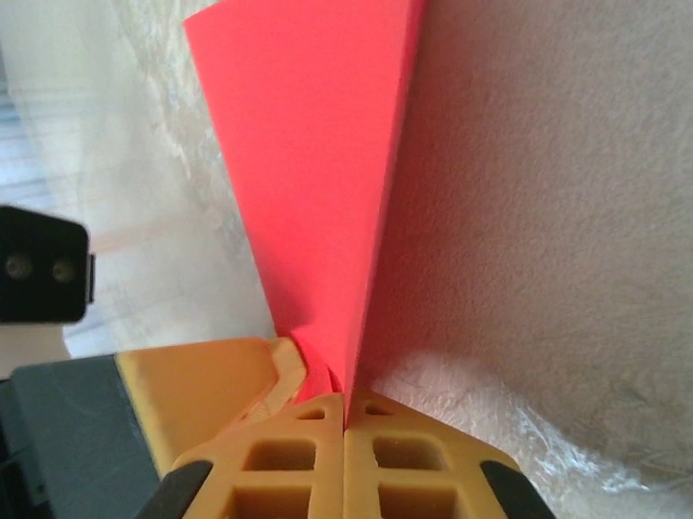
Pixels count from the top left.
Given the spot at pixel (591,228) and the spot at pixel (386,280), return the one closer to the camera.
spot at pixel (591,228)
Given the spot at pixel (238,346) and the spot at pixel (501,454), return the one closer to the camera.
spot at pixel (501,454)
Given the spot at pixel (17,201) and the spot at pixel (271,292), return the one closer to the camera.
spot at pixel (271,292)
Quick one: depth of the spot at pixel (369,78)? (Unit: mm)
91
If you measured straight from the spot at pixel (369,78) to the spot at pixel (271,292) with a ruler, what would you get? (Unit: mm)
83
